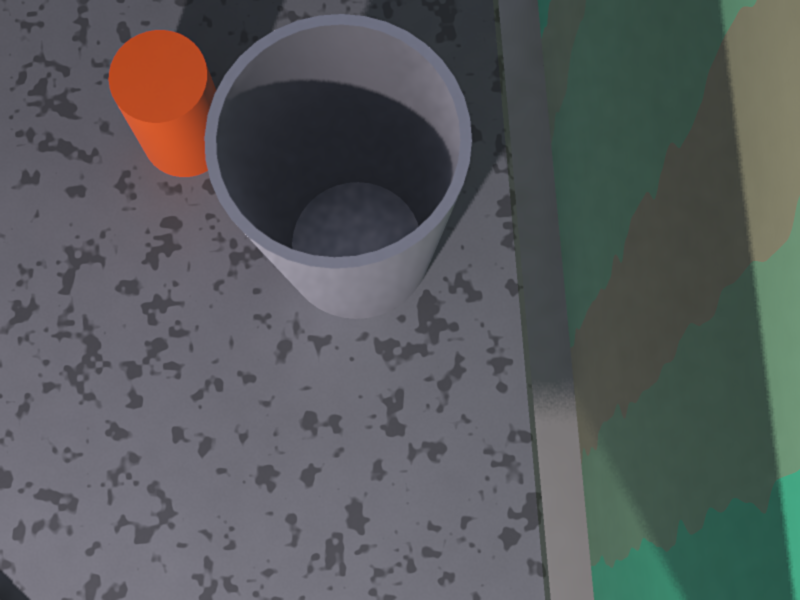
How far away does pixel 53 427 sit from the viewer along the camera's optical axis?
0.484m

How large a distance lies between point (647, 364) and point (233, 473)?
20.82 inches

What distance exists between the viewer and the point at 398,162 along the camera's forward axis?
46.9cm

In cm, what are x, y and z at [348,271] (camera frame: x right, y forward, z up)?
(-1.3, 38.6, 0.7)

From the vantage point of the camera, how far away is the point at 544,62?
146.5 centimetres

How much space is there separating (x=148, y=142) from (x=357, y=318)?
88 mm

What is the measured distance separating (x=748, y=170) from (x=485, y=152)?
0.194 meters

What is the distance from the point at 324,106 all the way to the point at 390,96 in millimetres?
23

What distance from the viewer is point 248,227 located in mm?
383

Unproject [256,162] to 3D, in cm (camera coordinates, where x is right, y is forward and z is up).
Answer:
(-4.2, 43.3, 4.0)

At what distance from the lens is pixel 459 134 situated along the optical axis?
38.8cm

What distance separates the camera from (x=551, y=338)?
141.3 cm

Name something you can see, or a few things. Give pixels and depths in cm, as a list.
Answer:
- cylinder [165, 98]: 45.1 cm

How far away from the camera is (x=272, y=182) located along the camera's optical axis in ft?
1.490

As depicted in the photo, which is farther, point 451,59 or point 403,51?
point 451,59

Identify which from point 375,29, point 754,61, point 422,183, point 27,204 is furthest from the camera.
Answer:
point 754,61

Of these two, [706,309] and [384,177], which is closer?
[384,177]

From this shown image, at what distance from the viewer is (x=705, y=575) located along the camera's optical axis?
2.675 feet
